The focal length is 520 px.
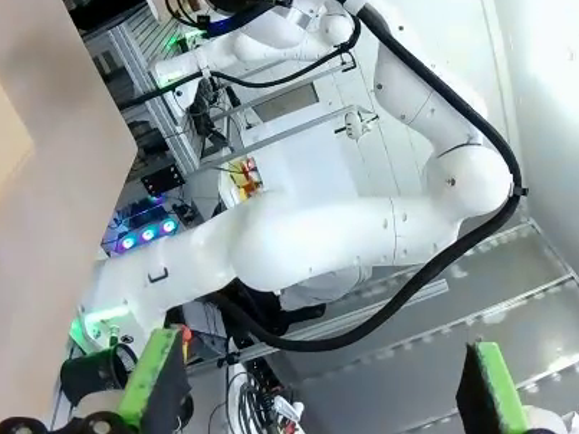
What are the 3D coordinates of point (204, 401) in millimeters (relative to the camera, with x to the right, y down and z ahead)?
(-182, 397, 1067)

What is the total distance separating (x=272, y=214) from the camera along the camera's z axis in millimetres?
789

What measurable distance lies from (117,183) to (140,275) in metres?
0.152

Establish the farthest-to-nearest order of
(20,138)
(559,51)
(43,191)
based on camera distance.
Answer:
(559,51)
(43,191)
(20,138)

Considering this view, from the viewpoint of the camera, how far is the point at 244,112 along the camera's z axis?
2594mm

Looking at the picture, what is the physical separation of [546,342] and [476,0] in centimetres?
244.8

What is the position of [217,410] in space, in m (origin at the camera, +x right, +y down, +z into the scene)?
(-0.152, 0.409, 1.048)

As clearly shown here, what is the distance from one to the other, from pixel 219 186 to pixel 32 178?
1.297m

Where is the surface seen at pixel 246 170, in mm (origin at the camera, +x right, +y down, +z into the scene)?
(-168, -182, 2022)

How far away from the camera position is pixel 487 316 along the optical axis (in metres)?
3.432

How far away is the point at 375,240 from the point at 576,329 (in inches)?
118.04

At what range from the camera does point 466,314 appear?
353.5cm

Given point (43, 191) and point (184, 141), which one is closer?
point (43, 191)

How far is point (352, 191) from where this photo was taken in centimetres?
200.5

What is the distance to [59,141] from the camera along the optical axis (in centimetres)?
67.2

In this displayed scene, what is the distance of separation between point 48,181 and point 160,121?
3.746 ft

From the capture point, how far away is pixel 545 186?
3741 millimetres

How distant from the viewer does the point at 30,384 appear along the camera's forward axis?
45.0cm

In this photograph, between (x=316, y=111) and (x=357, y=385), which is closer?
(x=316, y=111)

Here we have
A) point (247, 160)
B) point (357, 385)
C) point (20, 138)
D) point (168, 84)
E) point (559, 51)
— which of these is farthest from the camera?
point (357, 385)

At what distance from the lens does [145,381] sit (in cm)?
11.7

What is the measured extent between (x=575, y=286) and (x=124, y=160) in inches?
136.91

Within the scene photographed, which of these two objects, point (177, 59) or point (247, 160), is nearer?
point (177, 59)
